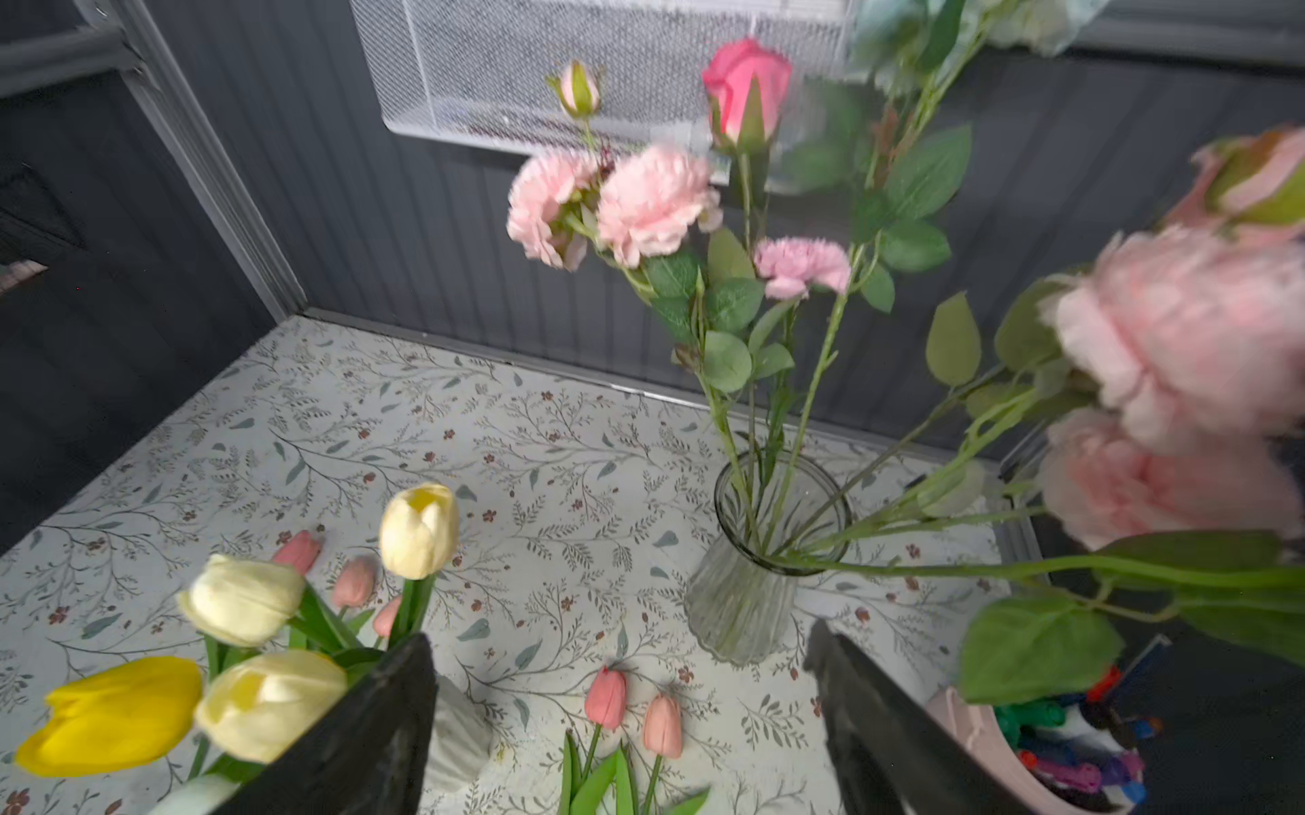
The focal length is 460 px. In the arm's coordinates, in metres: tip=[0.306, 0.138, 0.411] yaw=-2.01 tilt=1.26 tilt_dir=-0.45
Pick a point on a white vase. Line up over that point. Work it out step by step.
White vase: at (459, 734)
Where the gripper would land: below the image
Error right in the image ≈ -0.134 m
Error up in the image ≈ 0.054 m
Image right, in the arm's axes = (cos(yaw), sin(yaw)) = (cos(-2.01), sin(-2.01)) = (-0.425, -0.905)
Image up, in the arm's axes = (-sin(yaw), cos(yaw)) = (0.905, -0.425)
Move = error right × image right + error up × image up = -0.134 × (-0.425, -0.905) + 0.054 × (0.905, -0.425) = (0.106, 0.098) m
Target = tip + move = (0.306, 0.138) + (0.106, 0.098) = (0.412, 0.236) m
Length of the move = √(0.106² + 0.098²) = 0.144 m
Lined up already (within 0.02 m)? 0.144 ≥ 0.02, so no
